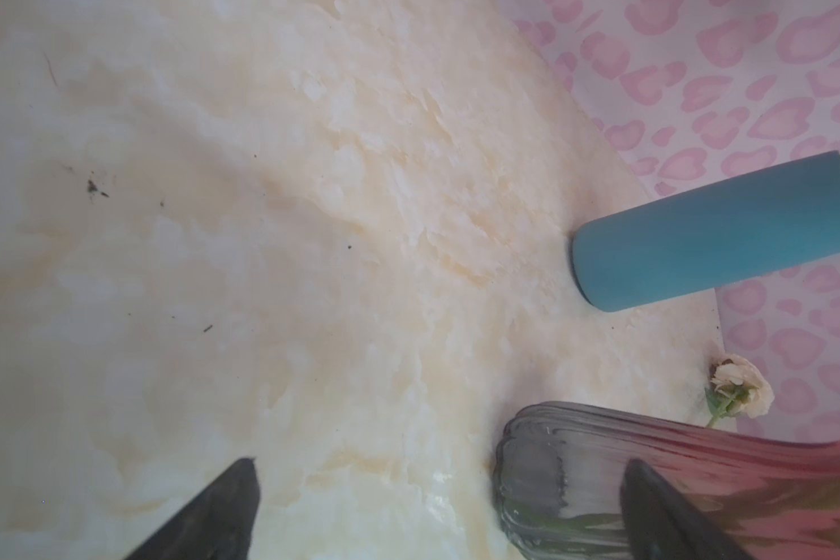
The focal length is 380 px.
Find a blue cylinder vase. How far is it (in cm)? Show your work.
Pixel: (775, 218)
Endpoints: (702, 187), (729, 283)
Size in pixels = sqrt((729 - 702)^2 + (283 - 187)^2) = 100 px
Real size: about 8.3 cm
Distance = focal length * real size / size in pixels = 380 * 8.3 / 100 = 31.5 cm
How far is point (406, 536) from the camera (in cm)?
22.0
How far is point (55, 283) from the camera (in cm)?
15.1
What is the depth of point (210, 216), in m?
0.195
